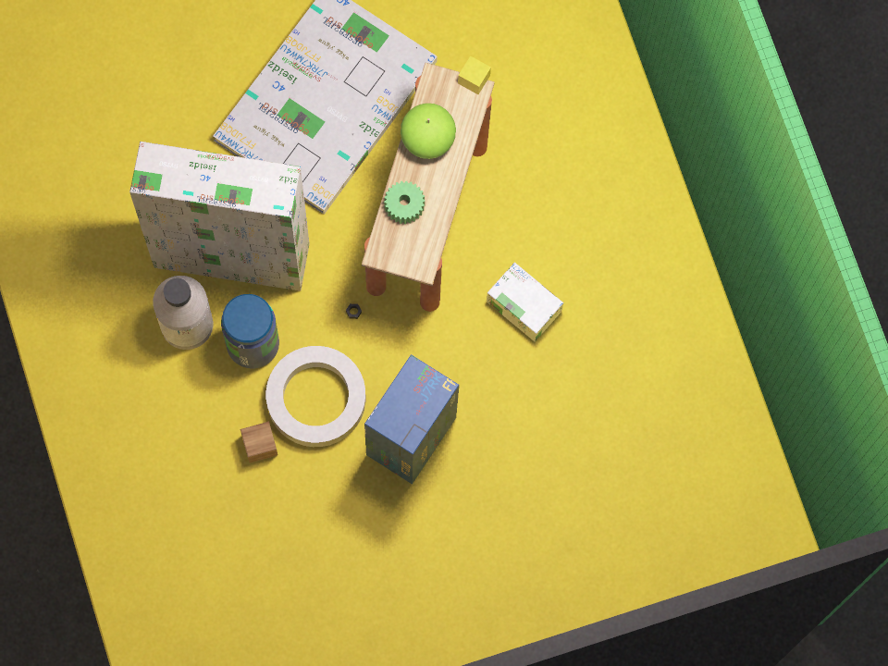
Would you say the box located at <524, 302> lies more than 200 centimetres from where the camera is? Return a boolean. true
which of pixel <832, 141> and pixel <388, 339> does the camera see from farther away pixel <832, 141>
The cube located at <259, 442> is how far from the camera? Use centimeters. 297
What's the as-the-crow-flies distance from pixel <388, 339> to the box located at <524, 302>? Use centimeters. 17
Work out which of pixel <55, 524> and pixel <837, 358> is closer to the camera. pixel <837, 358>
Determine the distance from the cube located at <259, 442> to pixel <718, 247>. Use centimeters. 74
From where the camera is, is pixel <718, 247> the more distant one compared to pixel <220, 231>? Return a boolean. true
